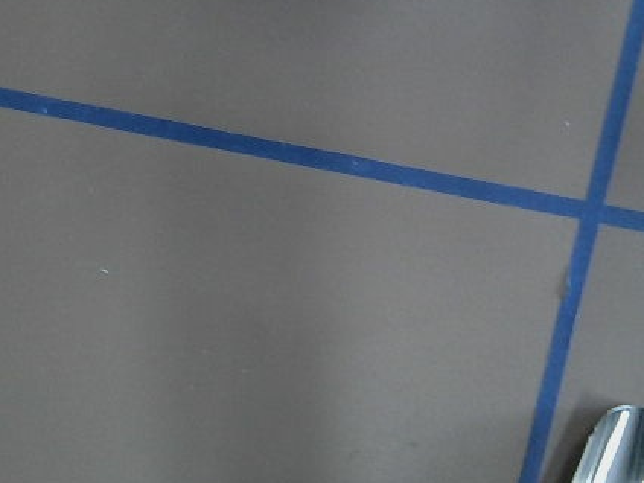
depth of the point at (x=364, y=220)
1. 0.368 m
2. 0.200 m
1.
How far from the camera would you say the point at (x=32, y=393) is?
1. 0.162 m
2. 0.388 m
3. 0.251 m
2.
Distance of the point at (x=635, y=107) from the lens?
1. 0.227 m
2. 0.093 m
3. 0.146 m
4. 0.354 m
4.
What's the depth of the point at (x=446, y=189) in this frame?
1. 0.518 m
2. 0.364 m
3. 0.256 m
2.
